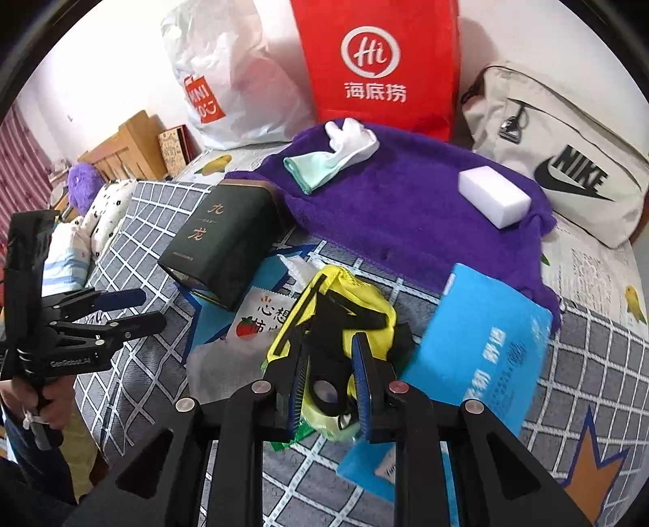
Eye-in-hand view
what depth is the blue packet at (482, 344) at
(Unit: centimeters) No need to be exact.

approximately 12 cm

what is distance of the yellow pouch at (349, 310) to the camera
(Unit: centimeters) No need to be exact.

approximately 17 cm

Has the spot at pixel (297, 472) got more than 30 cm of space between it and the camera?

no

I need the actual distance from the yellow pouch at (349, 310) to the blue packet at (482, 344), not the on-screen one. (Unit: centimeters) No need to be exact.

approximately 9 cm

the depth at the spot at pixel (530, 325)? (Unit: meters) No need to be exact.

approximately 0.12 m

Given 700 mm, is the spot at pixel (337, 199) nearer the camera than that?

yes

